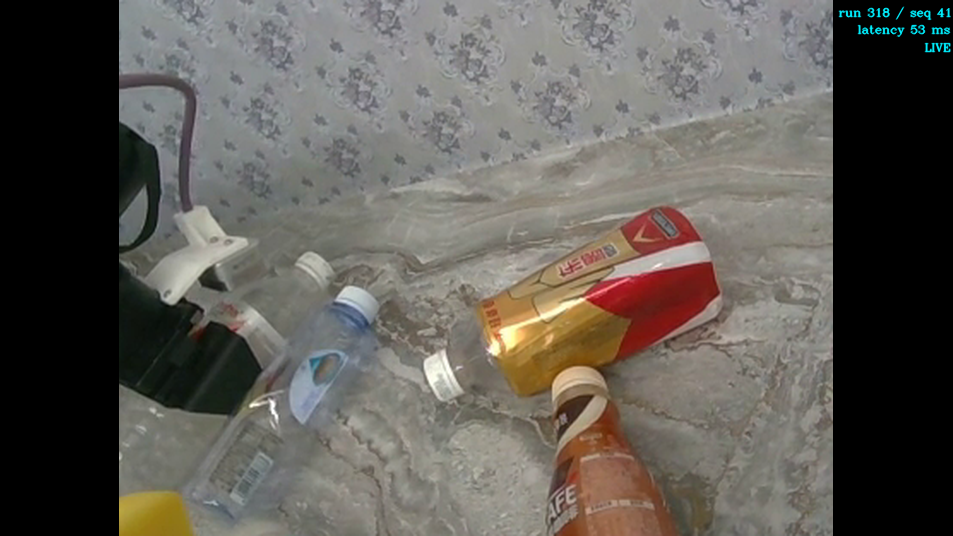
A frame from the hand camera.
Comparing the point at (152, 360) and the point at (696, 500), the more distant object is the point at (152, 360).
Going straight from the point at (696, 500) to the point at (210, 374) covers 31.3 cm.
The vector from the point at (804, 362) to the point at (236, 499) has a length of 33.8 cm.
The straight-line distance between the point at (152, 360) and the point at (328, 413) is 11.8 cm.
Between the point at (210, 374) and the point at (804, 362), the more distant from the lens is the point at (210, 374).
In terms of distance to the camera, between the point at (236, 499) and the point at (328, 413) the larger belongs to the point at (328, 413).
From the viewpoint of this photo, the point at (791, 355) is 37.0 cm away.
